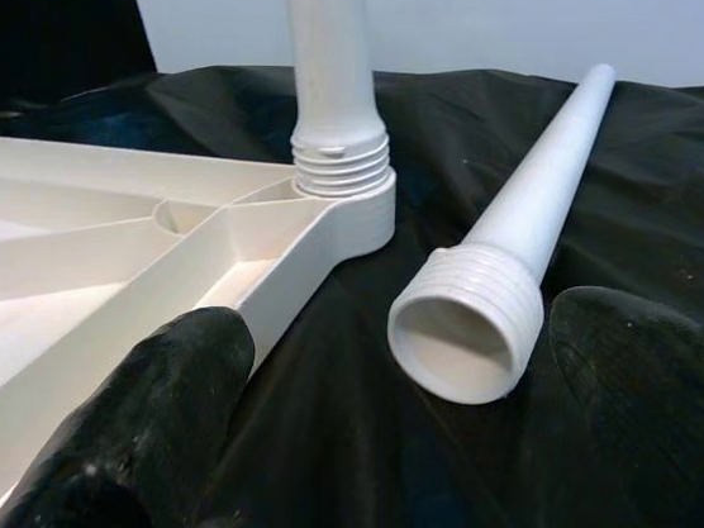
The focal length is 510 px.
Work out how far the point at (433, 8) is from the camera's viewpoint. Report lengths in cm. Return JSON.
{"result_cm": 46.9}
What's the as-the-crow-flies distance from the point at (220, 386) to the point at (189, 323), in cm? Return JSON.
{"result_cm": 1.2}
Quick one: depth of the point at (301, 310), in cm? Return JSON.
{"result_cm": 23.1}
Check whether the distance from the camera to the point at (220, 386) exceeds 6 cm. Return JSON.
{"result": true}
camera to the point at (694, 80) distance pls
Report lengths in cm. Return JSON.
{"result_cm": 40.8}
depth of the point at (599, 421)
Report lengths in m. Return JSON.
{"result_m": 0.082}
